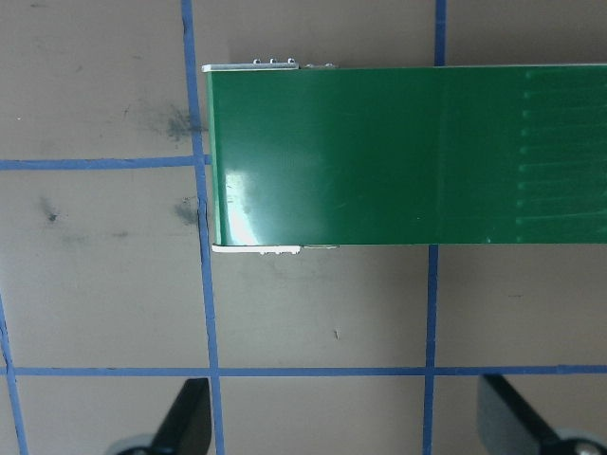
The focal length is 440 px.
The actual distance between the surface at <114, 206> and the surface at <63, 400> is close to 0.245 m.
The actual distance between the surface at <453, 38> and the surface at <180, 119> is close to 0.278 m.
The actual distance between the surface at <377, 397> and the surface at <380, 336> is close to 0.073 m.
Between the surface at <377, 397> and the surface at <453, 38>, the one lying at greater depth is the surface at <377, 397>.
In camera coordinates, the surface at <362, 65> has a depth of 0.426 m.
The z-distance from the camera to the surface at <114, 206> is 0.463 m.
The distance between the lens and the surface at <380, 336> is 0.479 m.
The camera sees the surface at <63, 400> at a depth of 0.511 m.
